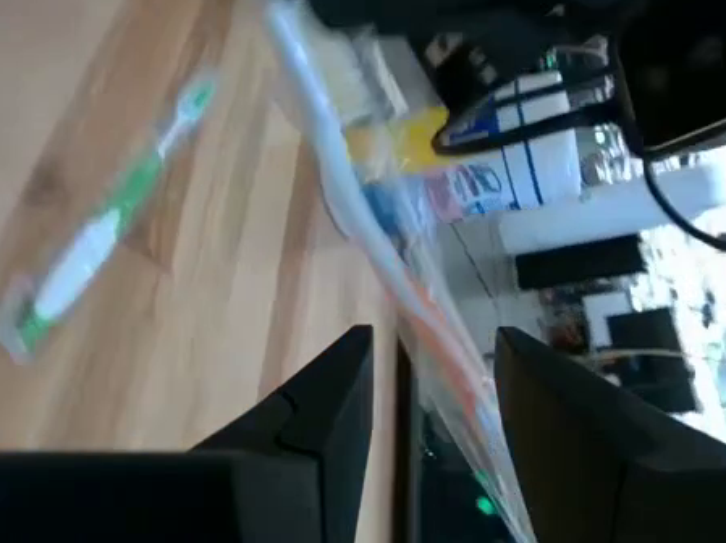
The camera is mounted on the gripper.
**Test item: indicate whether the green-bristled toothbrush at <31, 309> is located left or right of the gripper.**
Left.

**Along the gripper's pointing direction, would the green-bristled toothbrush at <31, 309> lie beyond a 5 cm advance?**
Yep.

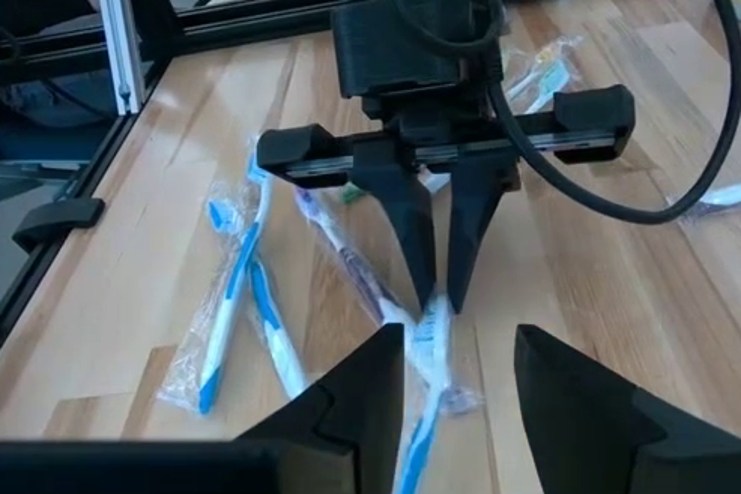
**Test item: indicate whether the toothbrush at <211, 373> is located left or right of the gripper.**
Left.

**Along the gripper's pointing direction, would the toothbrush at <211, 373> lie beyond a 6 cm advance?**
Yep.

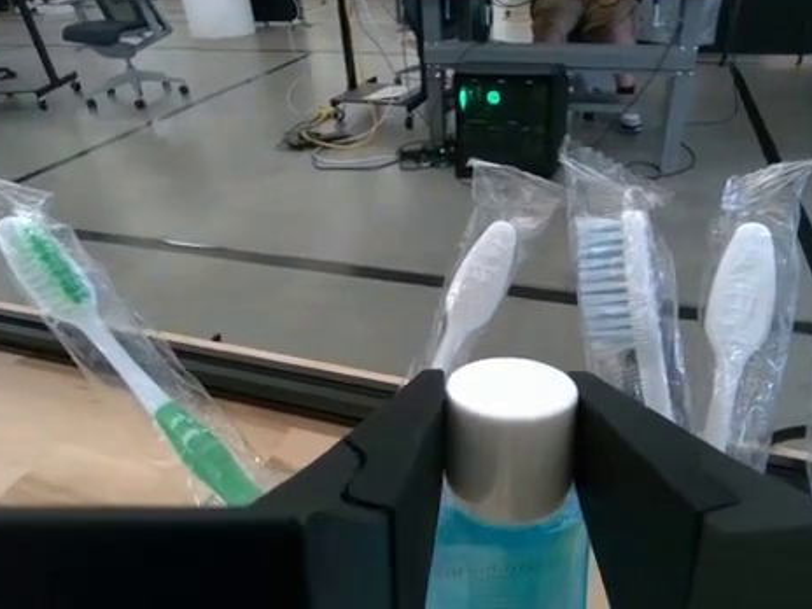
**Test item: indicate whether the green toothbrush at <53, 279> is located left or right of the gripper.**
Left.

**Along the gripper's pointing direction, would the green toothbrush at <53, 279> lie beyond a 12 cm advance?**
Nope.

